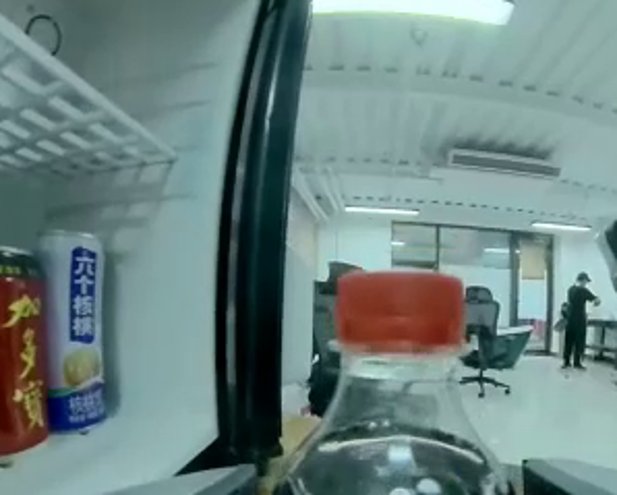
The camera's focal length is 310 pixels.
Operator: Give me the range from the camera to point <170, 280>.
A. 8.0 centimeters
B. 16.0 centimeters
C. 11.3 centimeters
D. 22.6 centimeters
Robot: D. 22.6 centimeters
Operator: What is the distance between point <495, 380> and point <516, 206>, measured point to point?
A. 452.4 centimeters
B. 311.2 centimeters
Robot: B. 311.2 centimeters
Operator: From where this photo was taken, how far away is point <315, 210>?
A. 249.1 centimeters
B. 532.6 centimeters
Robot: B. 532.6 centimeters
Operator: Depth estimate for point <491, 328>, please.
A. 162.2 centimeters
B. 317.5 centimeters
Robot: B. 317.5 centimeters
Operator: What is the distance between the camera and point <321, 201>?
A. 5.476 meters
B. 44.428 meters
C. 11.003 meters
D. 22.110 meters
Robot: A. 5.476 meters
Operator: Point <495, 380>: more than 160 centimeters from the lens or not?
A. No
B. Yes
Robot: B. Yes
